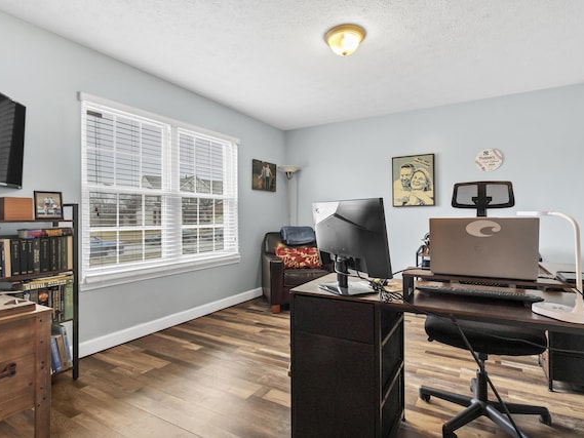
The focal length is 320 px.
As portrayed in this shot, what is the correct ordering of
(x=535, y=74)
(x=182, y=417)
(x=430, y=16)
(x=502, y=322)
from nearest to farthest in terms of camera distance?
(x=502, y=322), (x=182, y=417), (x=430, y=16), (x=535, y=74)

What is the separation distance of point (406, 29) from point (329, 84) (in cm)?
115

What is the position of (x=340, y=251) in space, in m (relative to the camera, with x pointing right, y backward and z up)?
(0.25, -1.68, -0.17)

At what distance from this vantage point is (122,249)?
3009 millimetres

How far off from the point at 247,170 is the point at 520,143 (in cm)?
336

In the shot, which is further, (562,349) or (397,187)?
(397,187)

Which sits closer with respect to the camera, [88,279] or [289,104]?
[88,279]

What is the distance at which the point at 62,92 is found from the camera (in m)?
2.51

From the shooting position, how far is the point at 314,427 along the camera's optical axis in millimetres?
1569

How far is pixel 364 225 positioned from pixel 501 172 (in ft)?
10.8

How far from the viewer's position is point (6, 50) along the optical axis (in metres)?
2.21

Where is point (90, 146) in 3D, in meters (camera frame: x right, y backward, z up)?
(-1.72, -2.75, 0.62)

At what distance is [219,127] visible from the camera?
4.03 meters

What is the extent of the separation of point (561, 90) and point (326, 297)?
395 cm

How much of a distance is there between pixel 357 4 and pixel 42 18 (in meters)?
2.22

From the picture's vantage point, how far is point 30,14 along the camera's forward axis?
7.35ft

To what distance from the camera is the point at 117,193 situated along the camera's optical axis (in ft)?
9.70

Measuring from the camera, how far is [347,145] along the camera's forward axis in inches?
191

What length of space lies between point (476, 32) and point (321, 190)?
2900 millimetres

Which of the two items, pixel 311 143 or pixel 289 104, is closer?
pixel 289 104

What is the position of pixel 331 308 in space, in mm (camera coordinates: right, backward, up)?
(183, -1533, -421)

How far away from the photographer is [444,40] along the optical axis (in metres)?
2.64

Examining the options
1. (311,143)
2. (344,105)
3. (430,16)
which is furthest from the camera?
(311,143)
